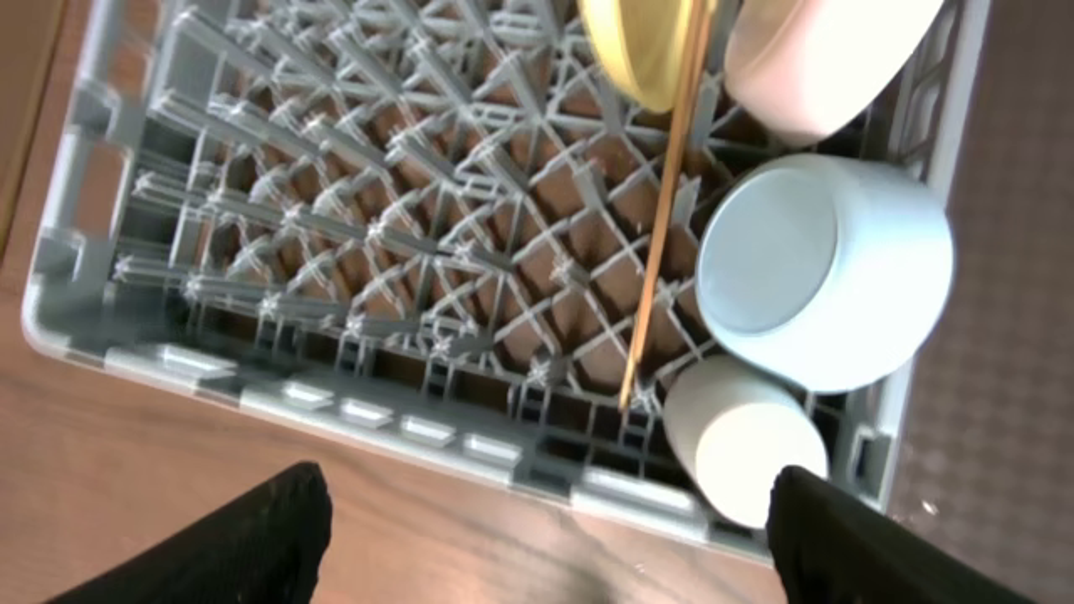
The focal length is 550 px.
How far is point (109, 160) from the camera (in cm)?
36.1
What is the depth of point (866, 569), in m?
0.068
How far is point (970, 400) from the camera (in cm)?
31.8
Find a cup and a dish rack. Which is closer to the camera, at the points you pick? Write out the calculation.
Cup: at (740, 428), depth: about 24.3 cm
Dish rack: at (356, 274), depth: about 38.7 cm
Comparison: 24.3 < 38.7
Answer: cup
